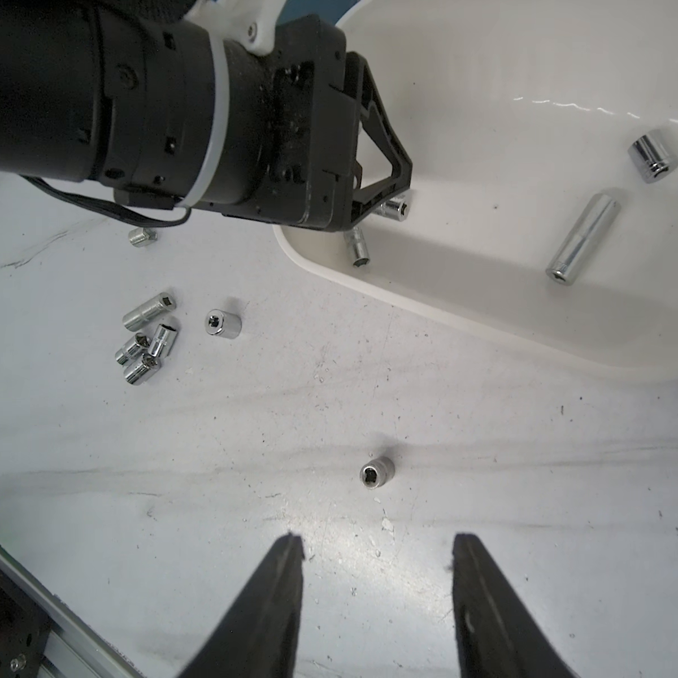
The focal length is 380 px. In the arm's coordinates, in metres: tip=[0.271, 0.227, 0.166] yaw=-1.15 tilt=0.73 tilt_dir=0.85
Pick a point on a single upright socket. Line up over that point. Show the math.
Single upright socket: at (223, 322)
Where the gripper would land: (465, 473)
Offset right in the picture ~ -0.181 m
Offset up in the picture ~ 0.097 m
Picture right, in the arm's axes = (cos(yaw), sin(yaw)) = (cos(-1.15), sin(-1.15)) = (0.408, -0.913)
Picture up, in the arm's axes = (-sin(yaw), cos(yaw)) = (0.913, 0.408)
Move = offset right * picture right + offset up * picture up = -0.181 * (0.408, -0.913) + 0.097 * (0.913, 0.408) = (0.015, 0.205) m
Goal = tip + move = (0.271, 0.227) + (0.015, 0.205) = (0.286, 0.432) m
Distance to move = sqrt(0.015**2 + 0.205**2) = 0.206 m
Already lined up (within 0.02 m)? 0.206 >= 0.02, so no
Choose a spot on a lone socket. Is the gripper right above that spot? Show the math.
Lone socket: at (378, 472)
Where the gripper would land: (465, 473)
Offset right in the picture ~ -0.049 m
Offset up in the picture ~ 0.001 m
Picture right, in the arm's axes = (cos(yaw), sin(yaw)) = (cos(-1.15), sin(-1.15)) = (0.408, -0.913)
Picture up, in the arm's axes = (-sin(yaw), cos(yaw)) = (0.913, 0.408)
Move = offset right * picture right + offset up * picture up = -0.049 * (0.408, -0.913) + 0.001 * (0.913, 0.408) = (-0.019, 0.045) m
Goal = tip + move = (0.271, 0.227) + (-0.019, 0.045) = (0.252, 0.272) m
Distance to move = sqrt((-0.019)**2 + 0.045**2) = 0.049 m
Lined up (within 0.02 m)? 0.049 >= 0.02, so no
